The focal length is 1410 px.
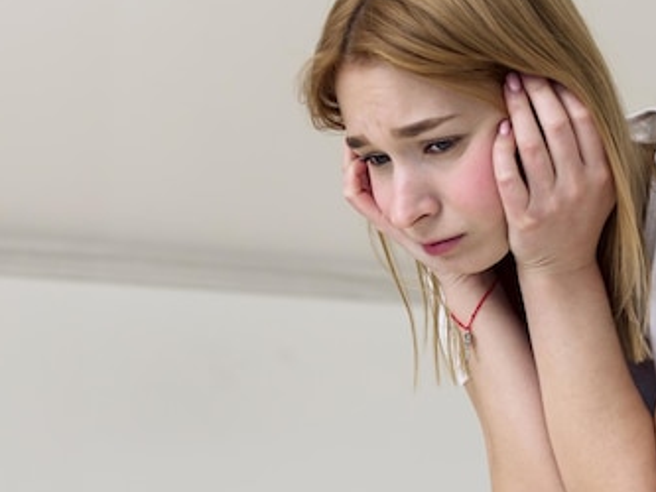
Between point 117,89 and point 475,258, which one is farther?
point 117,89

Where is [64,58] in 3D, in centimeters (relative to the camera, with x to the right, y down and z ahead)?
(-37, -26, 199)

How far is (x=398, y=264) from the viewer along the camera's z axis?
2.20 metres

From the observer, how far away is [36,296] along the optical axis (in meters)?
1.89

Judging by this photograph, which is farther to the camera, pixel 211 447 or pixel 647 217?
pixel 211 447

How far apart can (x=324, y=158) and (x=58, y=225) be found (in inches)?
16.9

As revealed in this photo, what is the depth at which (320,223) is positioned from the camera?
216cm

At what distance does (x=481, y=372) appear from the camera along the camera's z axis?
1.19 meters

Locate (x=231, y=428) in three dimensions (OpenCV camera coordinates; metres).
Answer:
(-0.14, 0.26, 1.99)

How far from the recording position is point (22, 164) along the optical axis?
196cm

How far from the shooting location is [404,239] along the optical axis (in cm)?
116

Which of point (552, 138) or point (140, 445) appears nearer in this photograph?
point (552, 138)

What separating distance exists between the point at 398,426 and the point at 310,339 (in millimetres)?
193

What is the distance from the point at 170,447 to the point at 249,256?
305 mm

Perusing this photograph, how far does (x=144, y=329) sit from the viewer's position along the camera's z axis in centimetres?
195

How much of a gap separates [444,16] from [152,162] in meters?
1.05

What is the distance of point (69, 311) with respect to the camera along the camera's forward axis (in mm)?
1905

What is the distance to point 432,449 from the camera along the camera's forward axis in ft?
6.98

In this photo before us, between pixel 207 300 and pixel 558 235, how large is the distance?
3.28ft

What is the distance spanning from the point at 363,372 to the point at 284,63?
0.48 metres

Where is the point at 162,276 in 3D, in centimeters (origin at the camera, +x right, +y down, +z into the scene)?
(-23, 4, 200)
